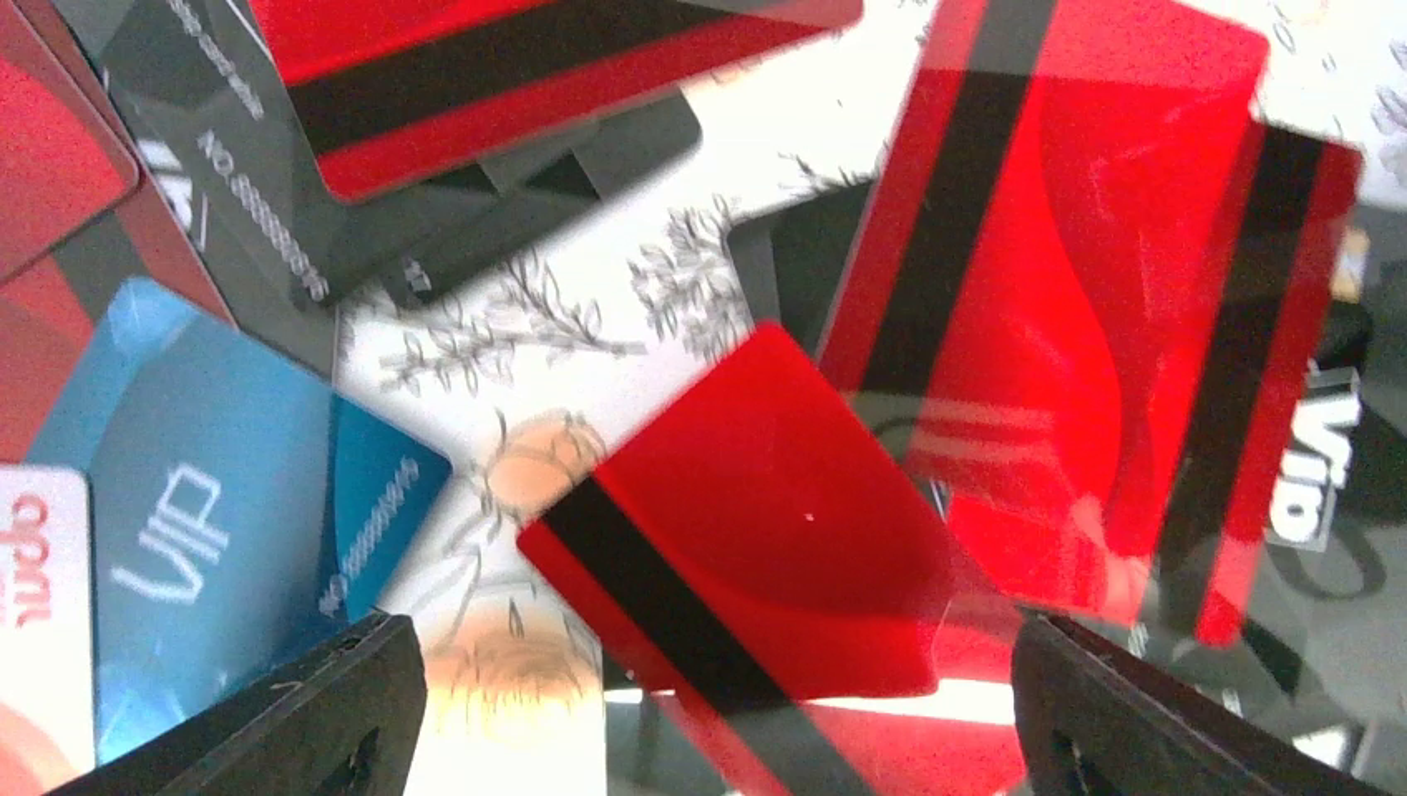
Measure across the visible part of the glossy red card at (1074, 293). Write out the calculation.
Actual size ~ 7.9 cm
Edge pixels: (861, 236), (1308, 357)
Size in pixels = sqrt((1308 - 861)**2 + (357 - 236)**2) = 463 px
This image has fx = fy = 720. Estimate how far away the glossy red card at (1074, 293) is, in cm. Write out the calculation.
Distance from the camera = focal length * actual size / size in pixels = 720 * 7.9 / 463 = 12.3 cm
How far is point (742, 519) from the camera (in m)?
0.114
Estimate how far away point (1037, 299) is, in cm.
11.5
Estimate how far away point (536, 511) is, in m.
0.113
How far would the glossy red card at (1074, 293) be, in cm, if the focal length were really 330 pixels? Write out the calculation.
Distance from the camera = focal length * actual size / size in pixels = 330 * 7.9 / 463 = 5.6 cm
